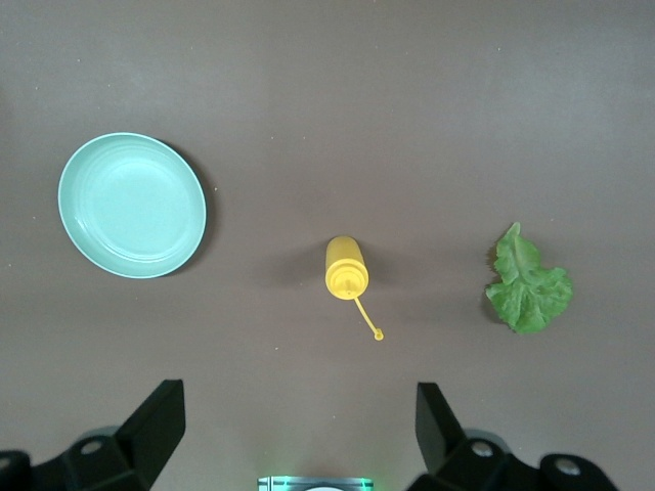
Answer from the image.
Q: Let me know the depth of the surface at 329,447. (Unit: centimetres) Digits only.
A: 65
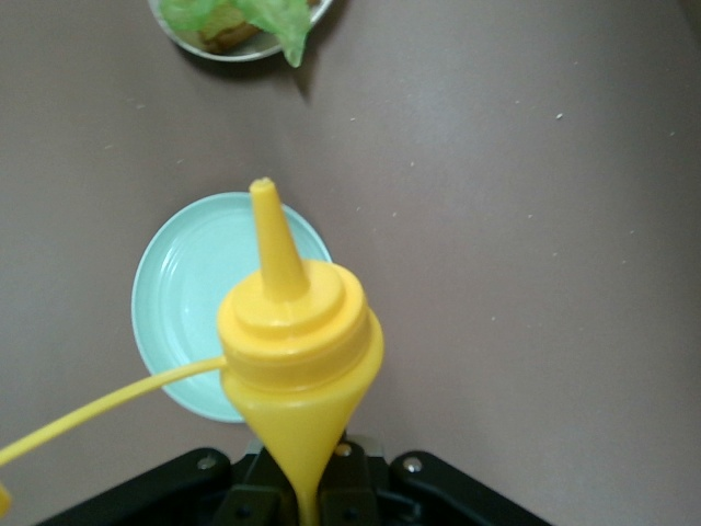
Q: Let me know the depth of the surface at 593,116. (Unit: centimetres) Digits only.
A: 34
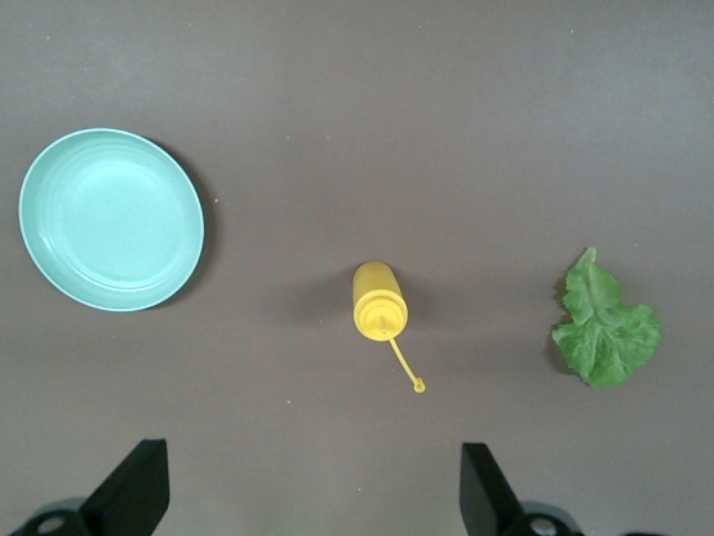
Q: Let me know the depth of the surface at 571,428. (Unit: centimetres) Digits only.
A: 62
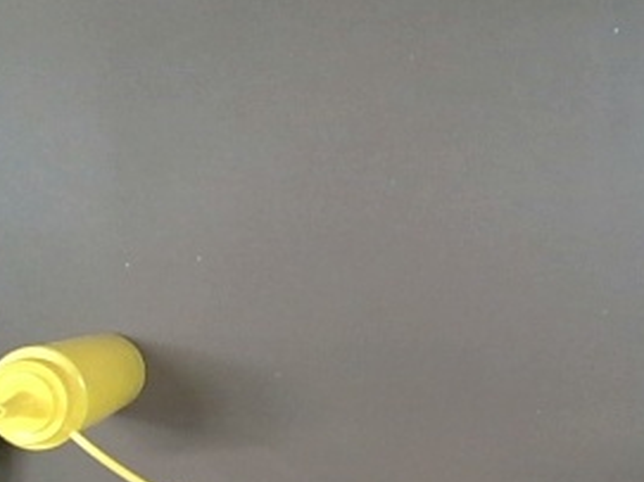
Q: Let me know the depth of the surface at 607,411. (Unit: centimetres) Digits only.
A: 54
